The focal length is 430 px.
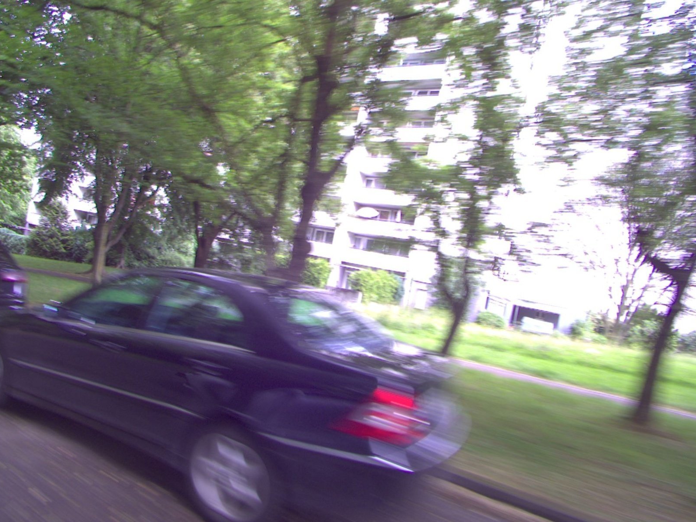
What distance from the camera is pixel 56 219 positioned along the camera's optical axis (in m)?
35.1

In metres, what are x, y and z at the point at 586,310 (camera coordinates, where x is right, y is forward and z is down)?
(22.47, 41.11, 4.49)

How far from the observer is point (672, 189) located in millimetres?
6144

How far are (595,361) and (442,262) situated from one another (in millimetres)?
7905

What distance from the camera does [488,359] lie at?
11639 mm

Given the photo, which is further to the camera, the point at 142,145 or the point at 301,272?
the point at 142,145

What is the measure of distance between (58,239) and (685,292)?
41402 millimetres

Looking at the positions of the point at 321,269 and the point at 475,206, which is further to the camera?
the point at 321,269

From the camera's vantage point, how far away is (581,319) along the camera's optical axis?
4119 cm

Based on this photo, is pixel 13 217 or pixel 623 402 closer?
pixel 623 402

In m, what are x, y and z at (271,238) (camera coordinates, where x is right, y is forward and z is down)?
(-1.09, 6.05, -0.30)

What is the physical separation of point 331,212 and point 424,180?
13.4 ft

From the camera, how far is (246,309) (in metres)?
2.64

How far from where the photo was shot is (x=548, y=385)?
368 inches

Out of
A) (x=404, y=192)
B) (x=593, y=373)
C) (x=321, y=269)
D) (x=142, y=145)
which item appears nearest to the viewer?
(x=142, y=145)

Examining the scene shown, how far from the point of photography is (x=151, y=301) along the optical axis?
294 cm

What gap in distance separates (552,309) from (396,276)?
19.1 m

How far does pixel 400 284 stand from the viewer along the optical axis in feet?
108

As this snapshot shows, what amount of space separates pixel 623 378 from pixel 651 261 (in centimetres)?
654

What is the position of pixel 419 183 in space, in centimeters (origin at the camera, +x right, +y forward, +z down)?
(144, 872, -150)

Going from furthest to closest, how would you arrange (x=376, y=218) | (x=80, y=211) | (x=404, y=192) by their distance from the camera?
(x=80, y=211) > (x=376, y=218) > (x=404, y=192)

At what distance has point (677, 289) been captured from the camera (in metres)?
6.02

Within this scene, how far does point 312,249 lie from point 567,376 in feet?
27.1
